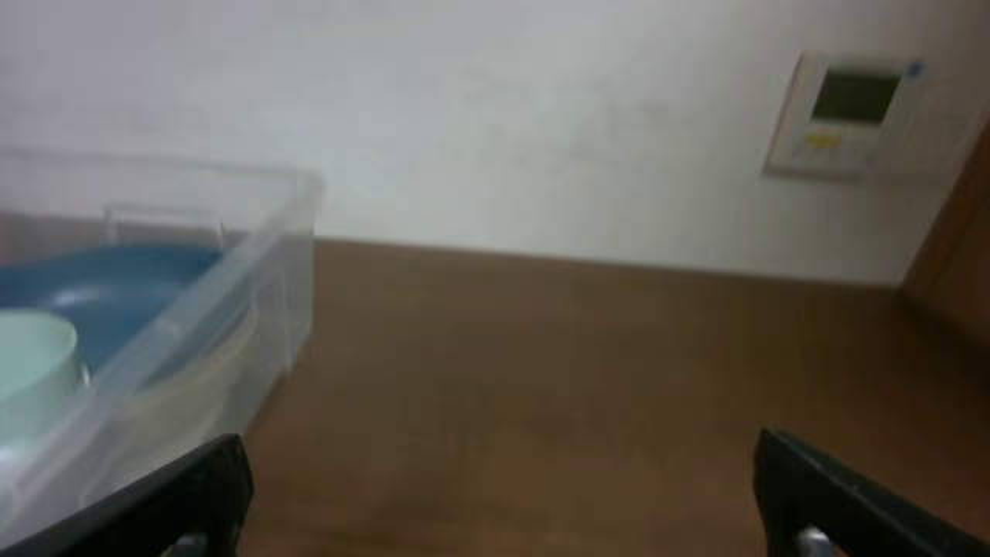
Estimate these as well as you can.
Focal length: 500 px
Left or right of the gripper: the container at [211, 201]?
left

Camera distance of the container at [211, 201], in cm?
41.2

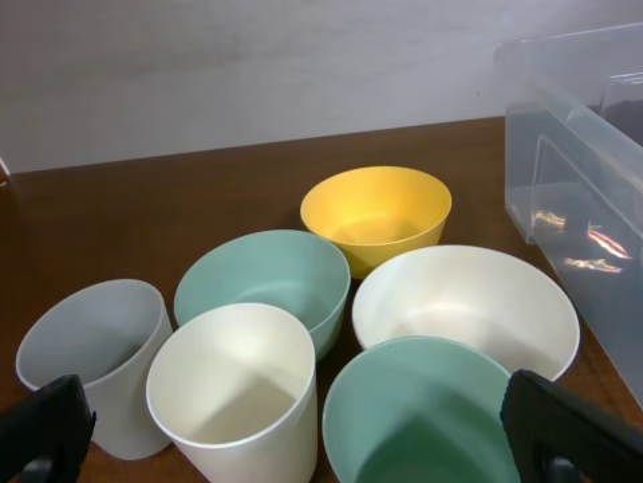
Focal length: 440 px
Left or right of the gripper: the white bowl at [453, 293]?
right

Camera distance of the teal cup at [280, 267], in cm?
34.5

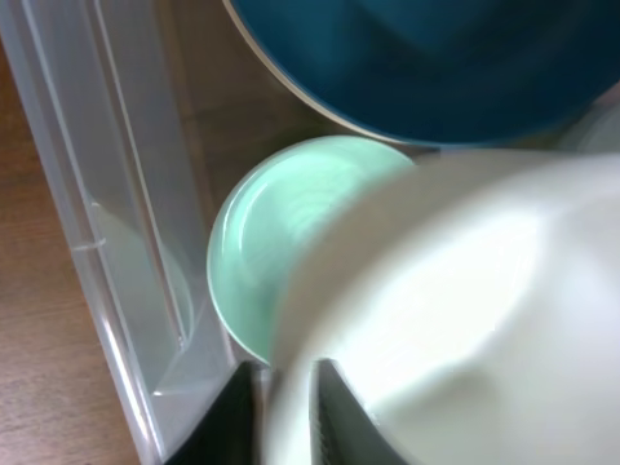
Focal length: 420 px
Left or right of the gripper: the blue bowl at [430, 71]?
right

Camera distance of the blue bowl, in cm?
20.9

